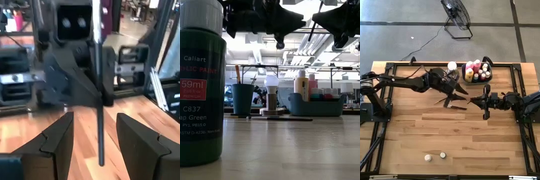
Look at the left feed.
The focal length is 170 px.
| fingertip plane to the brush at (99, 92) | 26 mm |
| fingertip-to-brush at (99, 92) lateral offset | right by 4 mm |
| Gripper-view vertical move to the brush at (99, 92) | up |
